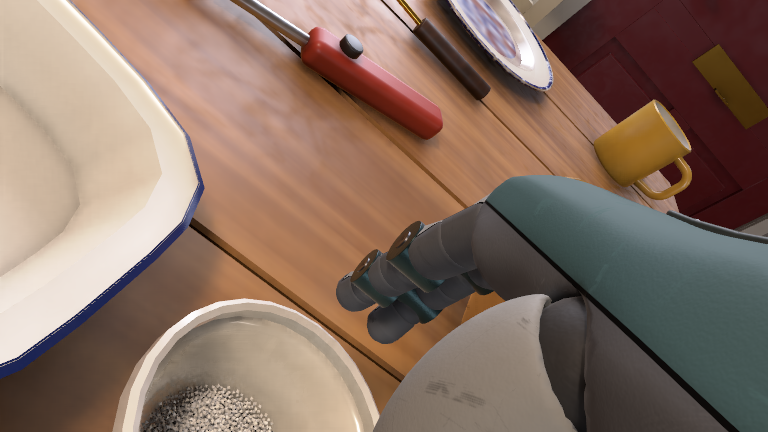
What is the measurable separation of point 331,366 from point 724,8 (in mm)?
1562

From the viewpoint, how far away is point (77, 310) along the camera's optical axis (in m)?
0.164

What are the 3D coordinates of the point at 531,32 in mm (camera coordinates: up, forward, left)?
(241, 769, -193)

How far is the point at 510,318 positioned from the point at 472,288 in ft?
0.355

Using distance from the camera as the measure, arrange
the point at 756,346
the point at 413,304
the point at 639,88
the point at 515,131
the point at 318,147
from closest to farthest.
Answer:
the point at 756,346
the point at 413,304
the point at 318,147
the point at 515,131
the point at 639,88

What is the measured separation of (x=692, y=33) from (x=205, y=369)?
158.5 centimetres

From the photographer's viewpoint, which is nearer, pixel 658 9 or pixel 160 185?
pixel 160 185

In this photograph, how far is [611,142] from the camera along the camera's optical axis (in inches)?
28.81

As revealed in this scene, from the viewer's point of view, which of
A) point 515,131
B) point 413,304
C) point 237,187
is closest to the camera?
point 413,304

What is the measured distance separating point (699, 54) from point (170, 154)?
5.214 feet

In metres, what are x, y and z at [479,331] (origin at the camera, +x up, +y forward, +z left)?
(-0.017, 0.088, -0.014)

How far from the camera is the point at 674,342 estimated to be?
65 millimetres

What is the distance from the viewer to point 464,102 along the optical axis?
538 millimetres

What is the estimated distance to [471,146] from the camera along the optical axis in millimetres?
499

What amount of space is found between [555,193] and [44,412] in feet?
0.547

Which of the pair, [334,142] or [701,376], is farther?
[334,142]

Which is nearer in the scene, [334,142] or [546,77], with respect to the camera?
[334,142]

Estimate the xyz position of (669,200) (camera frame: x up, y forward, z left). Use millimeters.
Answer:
(24, 901, -438)

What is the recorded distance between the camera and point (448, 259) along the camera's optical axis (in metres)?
0.156

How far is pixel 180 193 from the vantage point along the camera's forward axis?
0.689 feet

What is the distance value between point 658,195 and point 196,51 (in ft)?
1.996

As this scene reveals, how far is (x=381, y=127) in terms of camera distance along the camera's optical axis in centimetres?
41.1

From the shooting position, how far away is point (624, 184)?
74.4 centimetres
